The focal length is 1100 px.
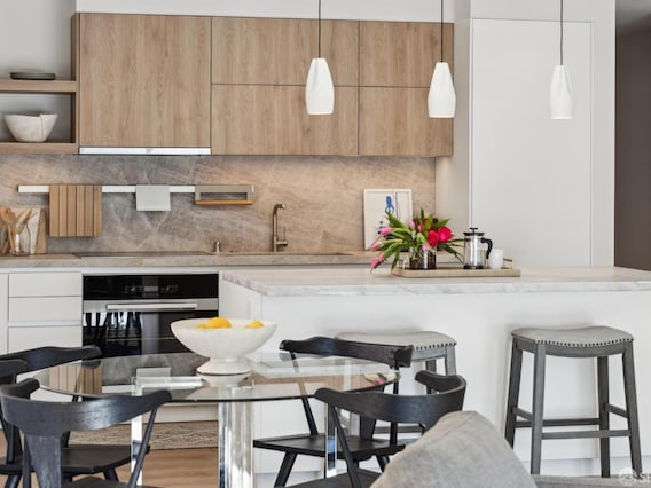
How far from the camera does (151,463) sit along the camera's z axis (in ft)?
17.2

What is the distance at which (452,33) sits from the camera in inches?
265

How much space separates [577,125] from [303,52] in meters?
1.72

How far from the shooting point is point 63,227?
6.60m

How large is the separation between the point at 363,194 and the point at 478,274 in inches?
91.4

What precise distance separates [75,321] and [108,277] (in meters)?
0.30

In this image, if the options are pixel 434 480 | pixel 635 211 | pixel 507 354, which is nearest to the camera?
pixel 434 480

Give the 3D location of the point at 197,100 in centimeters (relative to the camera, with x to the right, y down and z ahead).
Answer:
(-75, -84, 646)

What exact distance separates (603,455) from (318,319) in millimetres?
1398

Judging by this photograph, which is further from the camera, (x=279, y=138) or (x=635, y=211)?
(x=635, y=211)

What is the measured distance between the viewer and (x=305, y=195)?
23.0 ft

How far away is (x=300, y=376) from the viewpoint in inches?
133

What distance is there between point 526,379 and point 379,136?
7.51 feet

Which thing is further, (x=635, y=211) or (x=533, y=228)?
(x=635, y=211)

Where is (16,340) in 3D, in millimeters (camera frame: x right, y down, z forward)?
(-1683, 528, 5997)

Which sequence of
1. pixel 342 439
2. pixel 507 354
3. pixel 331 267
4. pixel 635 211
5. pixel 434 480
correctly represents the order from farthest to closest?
pixel 635 211, pixel 331 267, pixel 507 354, pixel 342 439, pixel 434 480

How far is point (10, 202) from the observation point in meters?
6.65

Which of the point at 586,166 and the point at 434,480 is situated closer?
the point at 434,480

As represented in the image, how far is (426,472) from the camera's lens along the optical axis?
189cm

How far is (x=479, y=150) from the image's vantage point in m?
6.56

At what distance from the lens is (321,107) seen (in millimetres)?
4742

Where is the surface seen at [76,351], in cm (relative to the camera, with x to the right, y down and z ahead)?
(-86, 37, 382)

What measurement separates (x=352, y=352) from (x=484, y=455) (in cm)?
185
